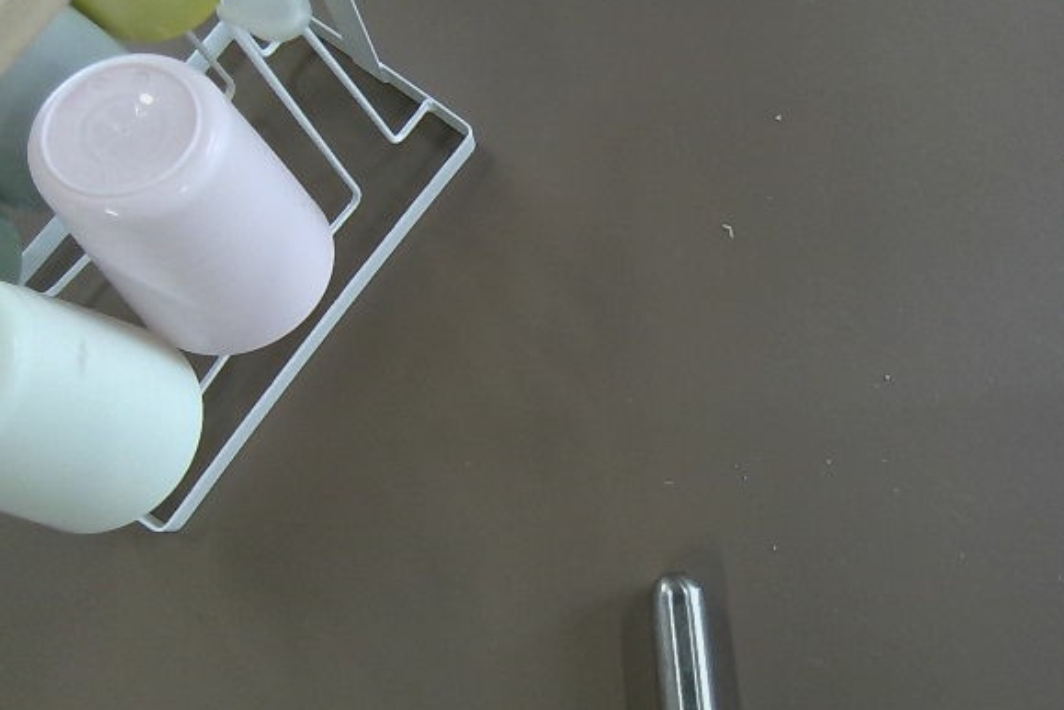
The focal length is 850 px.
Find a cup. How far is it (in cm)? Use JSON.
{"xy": [173, 194], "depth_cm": 24.0}
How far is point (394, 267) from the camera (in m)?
0.403
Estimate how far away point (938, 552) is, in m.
0.389
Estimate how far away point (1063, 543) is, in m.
0.391
